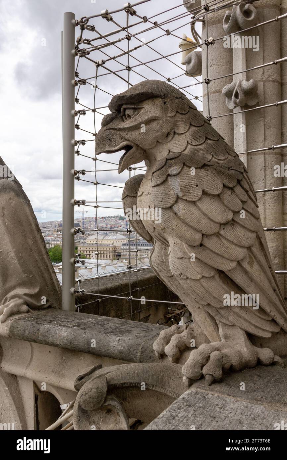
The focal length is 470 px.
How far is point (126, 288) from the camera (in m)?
3.476
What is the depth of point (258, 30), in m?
2.574
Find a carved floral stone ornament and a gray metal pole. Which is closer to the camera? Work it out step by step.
Carved floral stone ornament: pixel (241, 93), depth: about 251.6 cm
Gray metal pole: pixel (68, 164), depth: about 286.6 cm
Depths: 251.6 < 286.6
Closer to the camera: carved floral stone ornament
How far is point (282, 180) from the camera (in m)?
2.564
